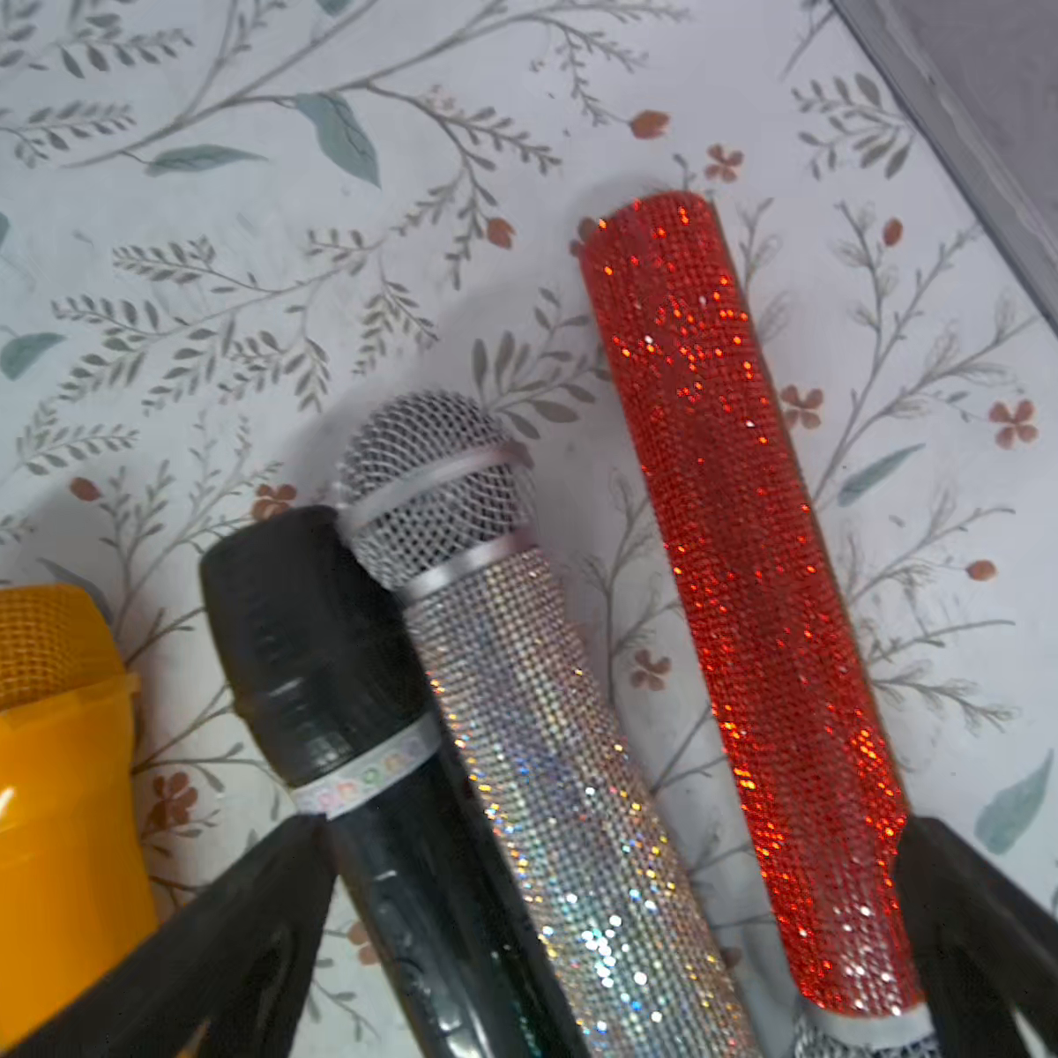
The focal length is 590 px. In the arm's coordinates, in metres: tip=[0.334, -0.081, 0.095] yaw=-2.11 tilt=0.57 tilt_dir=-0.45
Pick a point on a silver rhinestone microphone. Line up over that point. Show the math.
Silver rhinestone microphone: at (435, 490)
Where the gripper would land: (631, 748)
Error right in the picture ≈ -0.046 m
Error up in the picture ≈ 0.061 m
Picture right, in the arm's axes = (cos(yaw), sin(yaw)) = (cos(-2.11), sin(-2.11)) = (-0.513, -0.858)
Picture up, in the arm's axes = (-sin(yaw), cos(yaw)) = (0.858, -0.513)
Move = error right × picture right + error up × picture up = -0.046 × (-0.513, -0.858) + 0.061 × (0.858, -0.513) = (0.076, 0.008) m
Target = tip + move = (0.334, -0.081) + (0.076, 0.008) = (0.410, -0.073) m
Length of the move = √(0.076² + 0.008²) = 0.076 m
Lined up before moving (within 0.02 m)? 0.076 ≥ 0.02, so no
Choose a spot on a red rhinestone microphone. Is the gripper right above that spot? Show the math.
Red rhinestone microphone: at (741, 534)
Where the gripper would land: (631, 748)
Error right in the picture ≈ 0.028 m
Error up in the picture ≈ 0.053 m
Picture right, in the arm's axes = (cos(yaw), sin(yaw)) = (cos(-2.11), sin(-2.11)) = (-0.513, -0.858)
Picture up, in the arm's axes = (-sin(yaw), cos(yaw)) = (0.858, -0.513)
Move = error right × picture right + error up × picture up = 0.028 × (-0.513, -0.858) + 0.053 × (0.858, -0.513) = (0.031, -0.051) m
Target = tip + move = (0.334, -0.081) + (0.031, -0.051) = (0.365, -0.132) m
Length of the move = √(0.031² + (-0.051)²) = 0.060 m
Lined up (within 0.02 m)? 0.060 ≥ 0.02, so no
